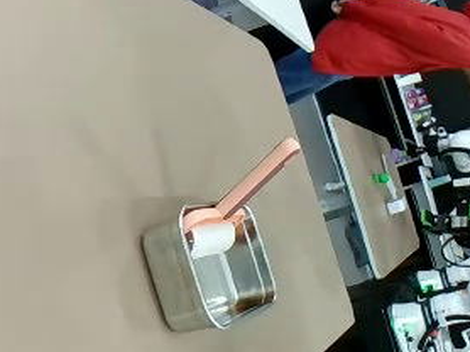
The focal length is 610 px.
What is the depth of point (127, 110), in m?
0.64
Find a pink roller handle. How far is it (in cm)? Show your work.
Location: (279, 156)
Opposite edges: (220, 213), (296, 141)
Size in pixels = √((296 − 220)² + (213 − 141)²) = 105 px
Actual size ≈ 10.7 cm
Distance = focal length × actual size / size in pixels = 610 × 10.7 / 105 = 62.2 cm
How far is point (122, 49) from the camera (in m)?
0.66
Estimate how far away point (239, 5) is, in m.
1.32
